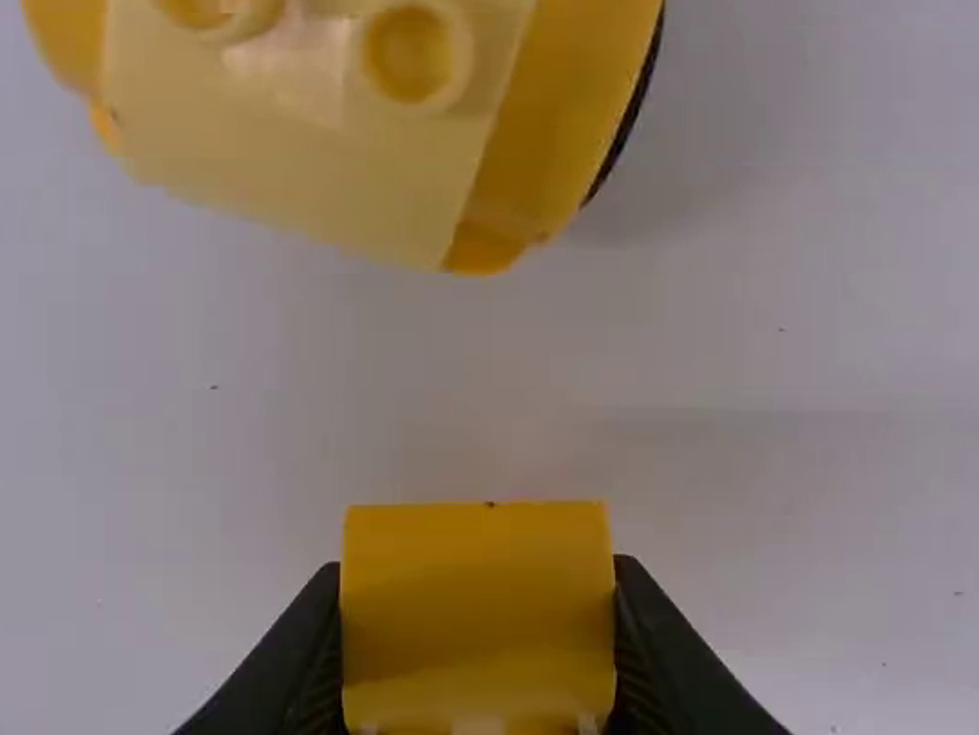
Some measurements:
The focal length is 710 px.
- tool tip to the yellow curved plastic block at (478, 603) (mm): 15
